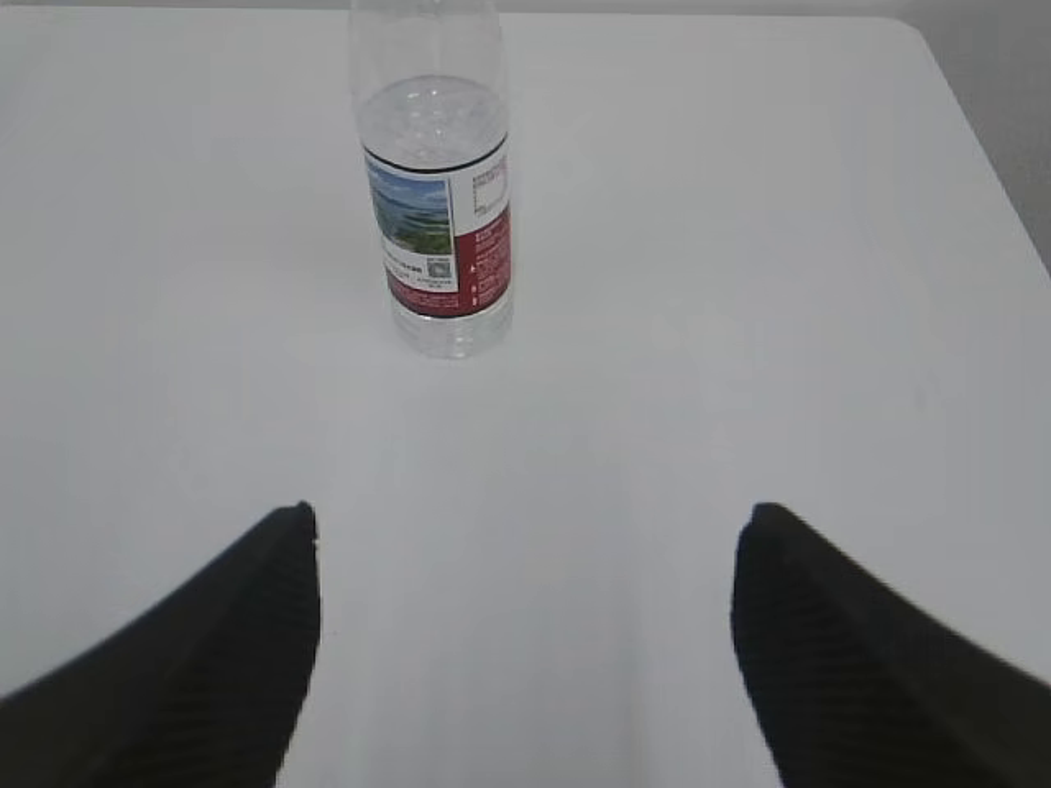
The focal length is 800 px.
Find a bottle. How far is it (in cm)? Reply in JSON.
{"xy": [429, 91], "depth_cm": 28.5}
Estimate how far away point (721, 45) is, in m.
0.563
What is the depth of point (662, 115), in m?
0.512
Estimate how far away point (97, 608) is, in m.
0.307
